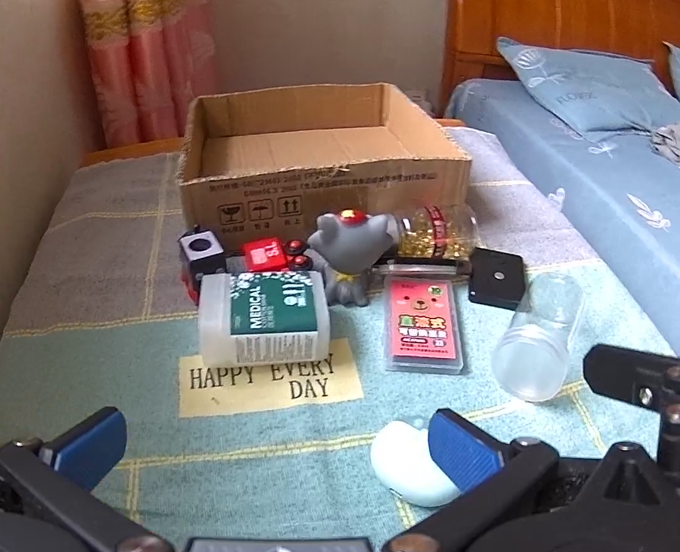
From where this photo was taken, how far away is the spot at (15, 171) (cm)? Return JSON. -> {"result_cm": 40.4}
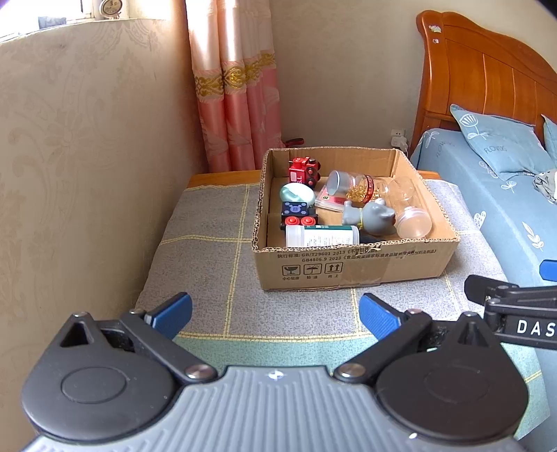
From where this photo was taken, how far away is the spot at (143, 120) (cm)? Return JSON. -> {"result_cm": 37.2}
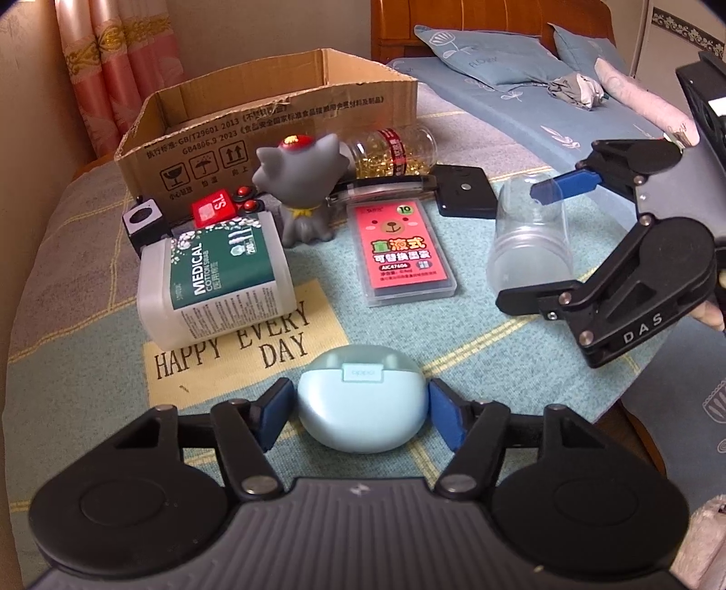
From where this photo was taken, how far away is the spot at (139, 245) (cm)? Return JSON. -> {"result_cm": 18.0}
